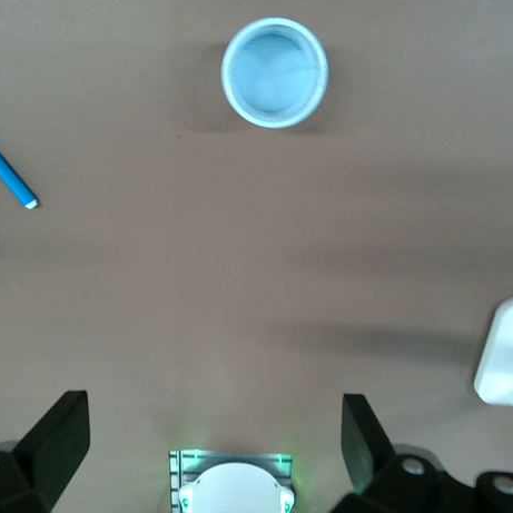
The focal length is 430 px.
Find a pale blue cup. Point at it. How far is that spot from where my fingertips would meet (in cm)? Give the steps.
Where the fingertips would meet: at (220, 404), depth ≈ 16.4 cm
Pale blue cup: at (274, 71), depth ≈ 45.9 cm
Forward = object depth - fingertip depth = 45.9 - 16.4 = 29.5 cm
Right of the fingertips ≈ 3.8 cm
Down from the fingertips ≈ -24.8 cm
Straight-line distance = √(forward² + right² + down²) = √(29.5² + 3.8² + (-24.8)²) = 38.7 cm
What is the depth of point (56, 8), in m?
0.44
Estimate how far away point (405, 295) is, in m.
0.57
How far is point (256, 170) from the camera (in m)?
0.51
